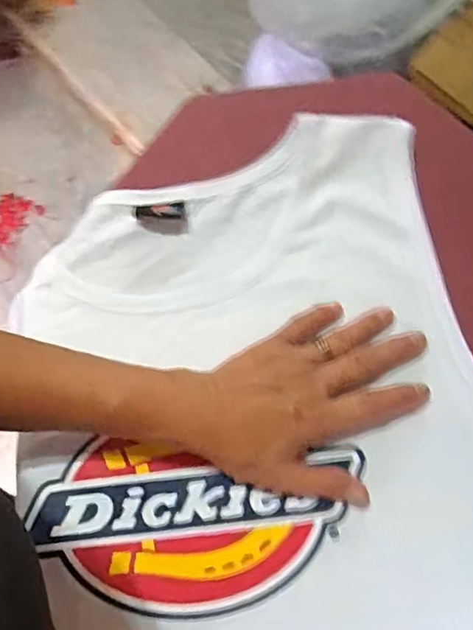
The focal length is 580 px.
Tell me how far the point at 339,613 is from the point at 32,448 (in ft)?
0.759

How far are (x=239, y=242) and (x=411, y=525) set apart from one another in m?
0.235

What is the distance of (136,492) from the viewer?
1.296ft

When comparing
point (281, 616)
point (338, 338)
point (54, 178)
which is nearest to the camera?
point (281, 616)

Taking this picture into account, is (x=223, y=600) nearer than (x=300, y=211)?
Yes

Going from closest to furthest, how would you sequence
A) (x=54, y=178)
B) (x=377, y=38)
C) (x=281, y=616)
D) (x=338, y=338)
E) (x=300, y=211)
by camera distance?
(x=281, y=616) → (x=338, y=338) → (x=300, y=211) → (x=377, y=38) → (x=54, y=178)

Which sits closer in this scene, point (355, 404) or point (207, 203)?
point (355, 404)

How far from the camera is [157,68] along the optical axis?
150.3 cm

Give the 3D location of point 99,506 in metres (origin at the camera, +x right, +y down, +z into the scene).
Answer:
(-0.094, 0.131, 0.392)

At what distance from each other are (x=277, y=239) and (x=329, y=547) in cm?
22.5

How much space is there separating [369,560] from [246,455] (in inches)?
4.26

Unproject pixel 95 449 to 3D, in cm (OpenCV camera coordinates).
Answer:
(-10.0, 9.5, 40.2)

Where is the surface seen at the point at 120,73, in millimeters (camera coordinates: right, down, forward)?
(-306, -634, 1501)

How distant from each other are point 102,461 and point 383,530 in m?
0.195

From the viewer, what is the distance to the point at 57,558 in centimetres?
37.9

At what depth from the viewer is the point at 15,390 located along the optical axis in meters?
0.335

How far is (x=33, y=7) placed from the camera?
1445mm

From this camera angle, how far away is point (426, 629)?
0.372 metres

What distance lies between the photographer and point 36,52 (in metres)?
1.465

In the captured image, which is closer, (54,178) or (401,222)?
(401,222)

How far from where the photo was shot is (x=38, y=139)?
4.630ft

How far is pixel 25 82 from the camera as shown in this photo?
1.445 metres

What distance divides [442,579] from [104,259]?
1.060ft
